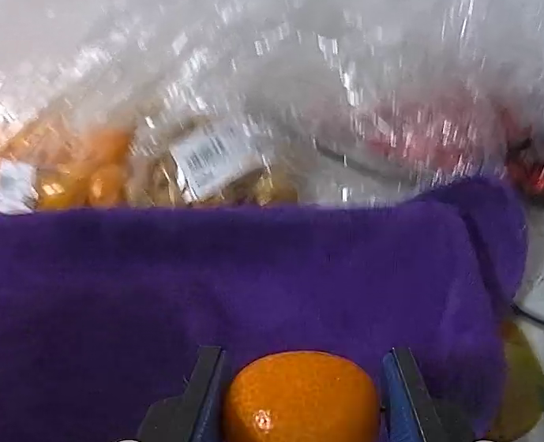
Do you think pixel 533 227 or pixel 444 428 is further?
pixel 533 227

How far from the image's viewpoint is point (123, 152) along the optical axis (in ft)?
1.013

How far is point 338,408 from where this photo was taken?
0.100 meters

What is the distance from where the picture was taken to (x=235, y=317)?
0.225 metres

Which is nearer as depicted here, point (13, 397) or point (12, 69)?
point (13, 397)

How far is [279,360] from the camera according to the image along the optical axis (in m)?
0.111

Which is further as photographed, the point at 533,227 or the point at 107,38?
the point at 107,38

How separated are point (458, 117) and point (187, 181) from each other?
0.495 ft

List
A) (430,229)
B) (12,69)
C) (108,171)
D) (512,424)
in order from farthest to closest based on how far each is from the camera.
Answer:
(12,69), (108,171), (430,229), (512,424)

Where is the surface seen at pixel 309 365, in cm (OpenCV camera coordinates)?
(0.8, 3.3, 10.8)

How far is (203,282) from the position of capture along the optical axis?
0.794 ft

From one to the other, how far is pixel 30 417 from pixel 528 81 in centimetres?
28.2

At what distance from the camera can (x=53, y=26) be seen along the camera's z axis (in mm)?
313

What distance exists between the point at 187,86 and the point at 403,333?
200 mm

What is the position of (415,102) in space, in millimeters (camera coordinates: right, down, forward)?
(76, -64, 245)

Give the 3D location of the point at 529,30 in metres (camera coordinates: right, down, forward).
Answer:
(0.111, -0.085, 0.179)

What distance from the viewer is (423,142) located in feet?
0.808

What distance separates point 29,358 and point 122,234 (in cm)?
8.4

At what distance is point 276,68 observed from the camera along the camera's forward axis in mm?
274

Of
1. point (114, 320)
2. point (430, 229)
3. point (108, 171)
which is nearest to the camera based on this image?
point (430, 229)

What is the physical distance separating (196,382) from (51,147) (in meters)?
0.271

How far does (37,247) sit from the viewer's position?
264 mm

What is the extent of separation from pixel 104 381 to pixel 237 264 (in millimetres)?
87
